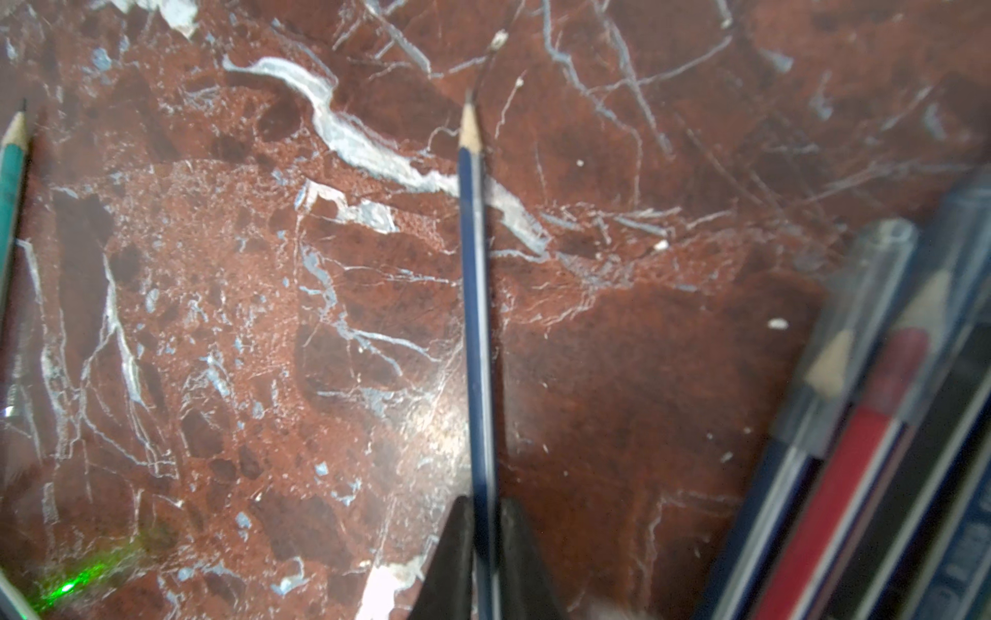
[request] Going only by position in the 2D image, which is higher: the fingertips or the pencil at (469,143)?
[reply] The pencil at (469,143).
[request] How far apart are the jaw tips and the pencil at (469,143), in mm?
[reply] About 94 mm.
